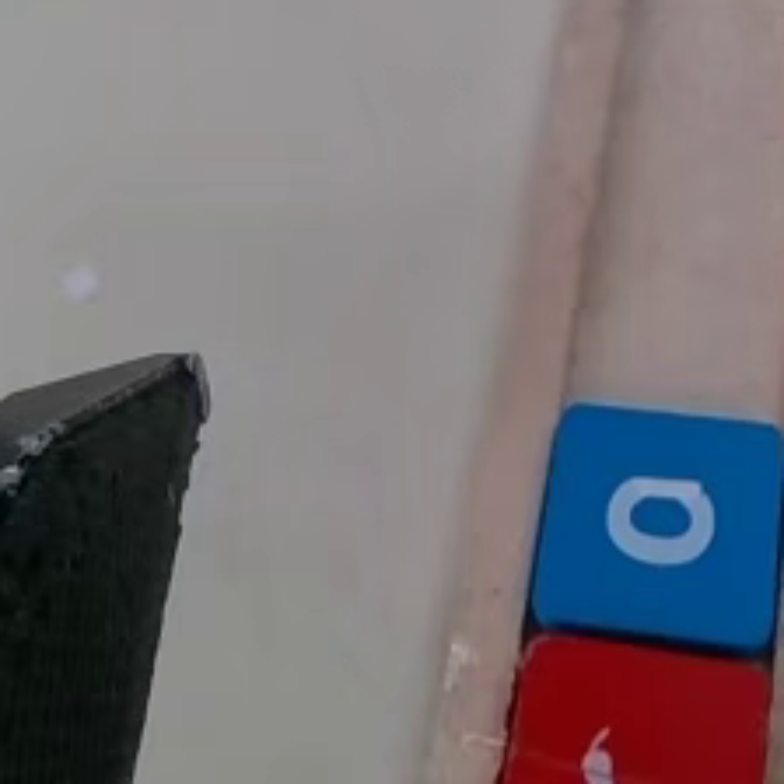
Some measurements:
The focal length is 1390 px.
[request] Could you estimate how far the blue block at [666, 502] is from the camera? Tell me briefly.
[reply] Along the camera's viewing axis, the blue block at [666, 502] is 18.3 cm out.
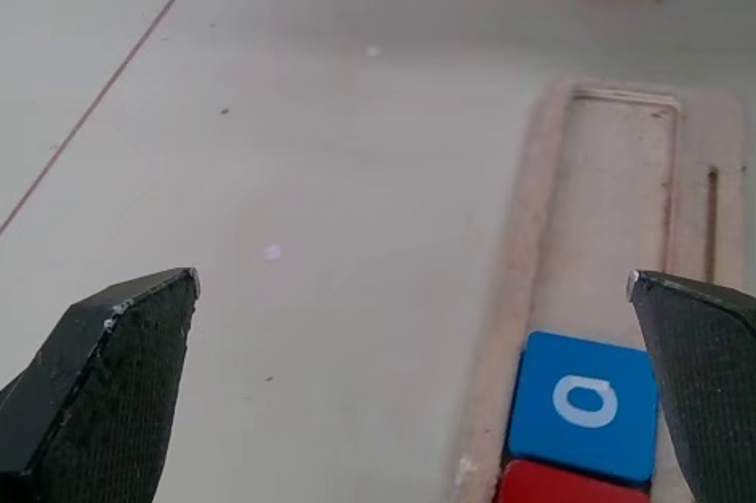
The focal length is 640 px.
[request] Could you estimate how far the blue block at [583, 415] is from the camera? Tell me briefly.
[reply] Along the camera's viewing axis, the blue block at [583, 415] is 14.5 cm out.
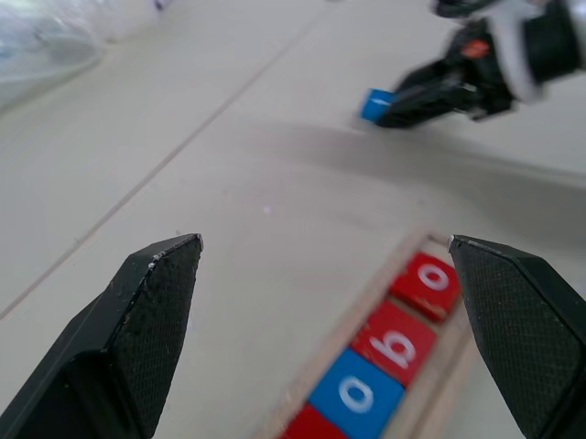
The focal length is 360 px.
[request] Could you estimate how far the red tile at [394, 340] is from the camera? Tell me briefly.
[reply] Along the camera's viewing axis, the red tile at [394, 340] is 16.8 cm out.
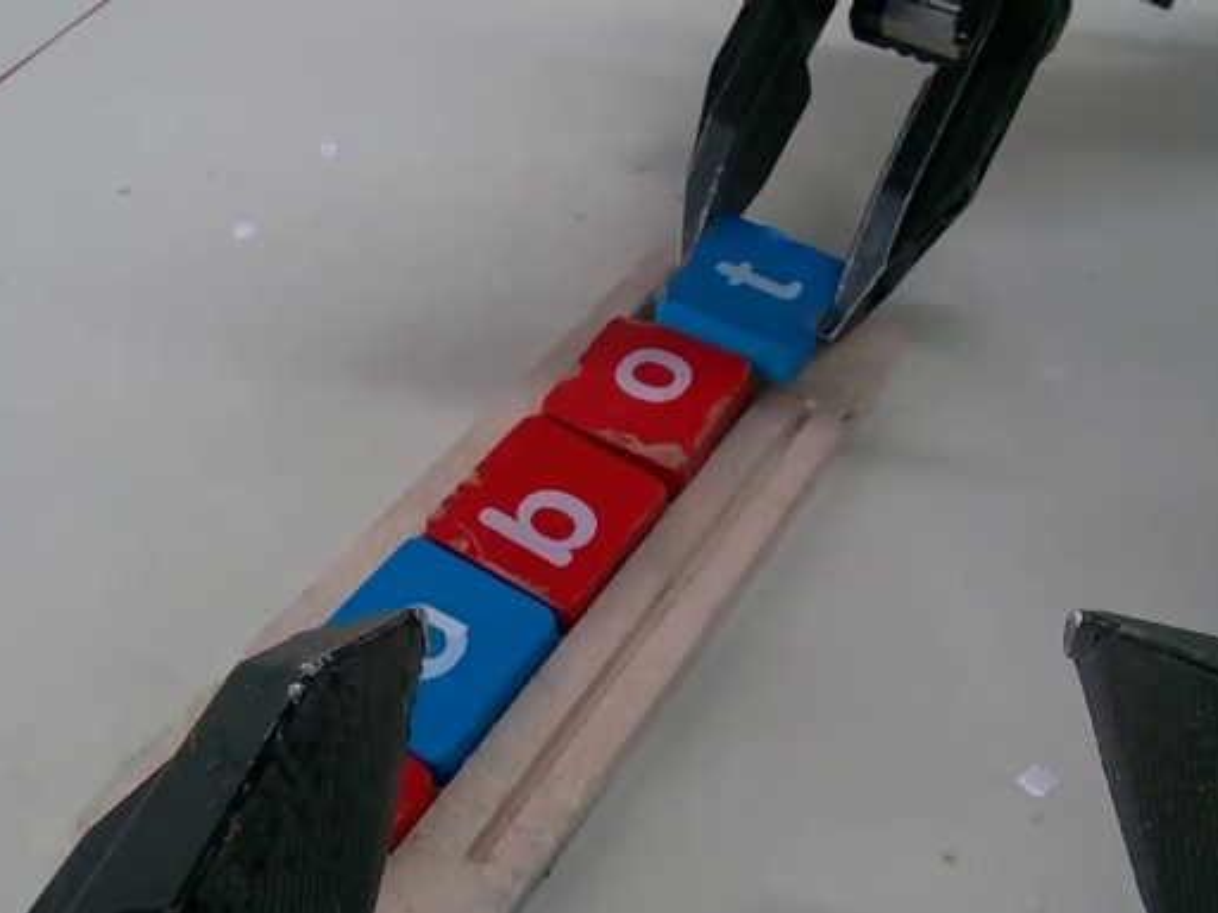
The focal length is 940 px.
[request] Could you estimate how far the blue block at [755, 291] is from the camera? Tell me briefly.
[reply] Along the camera's viewing axis, the blue block at [755, 291] is 19.1 cm out.
